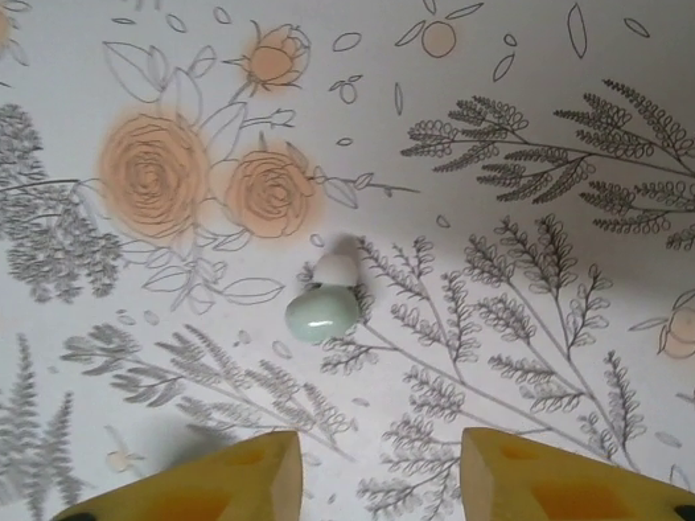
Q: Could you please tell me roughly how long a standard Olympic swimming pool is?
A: About 50 metres.
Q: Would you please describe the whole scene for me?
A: A small, glossy pale green object and a rounded white object sit close together on a light surface printed with line-drawn leaves, branches and peach-coloured flowers. Two yellow gripper fingers reach in from the bottom edge of the view.
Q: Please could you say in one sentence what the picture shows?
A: The picture shows a small shiny pale green object beside a rounded white one on a botanical-patterned surface, with yellow gripper fingers at the bottom.
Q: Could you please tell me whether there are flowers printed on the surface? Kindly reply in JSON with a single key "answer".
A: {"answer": "yes"}
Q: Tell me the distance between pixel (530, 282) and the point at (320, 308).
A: 5.9 cm.
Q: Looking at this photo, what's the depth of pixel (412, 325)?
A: 15.0 cm.
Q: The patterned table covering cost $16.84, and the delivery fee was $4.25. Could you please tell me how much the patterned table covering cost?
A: The patterned table covering cost $16.84.
